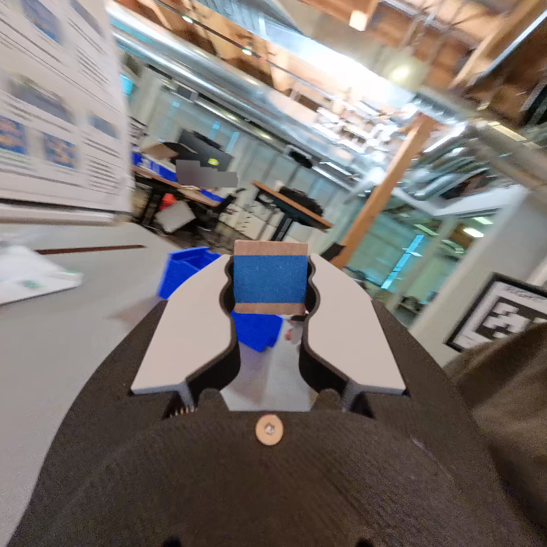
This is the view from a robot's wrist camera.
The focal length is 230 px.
The z-distance from the camera to the wooden cube at (269,278) is 0.12 m.
The image puts pixel (460,156) at a depth of 2.37 m.
In camera coordinates, pixel (84,315) has a depth of 0.35 m.
The z-distance from the camera to pixel (492,261) is 2.63 m.
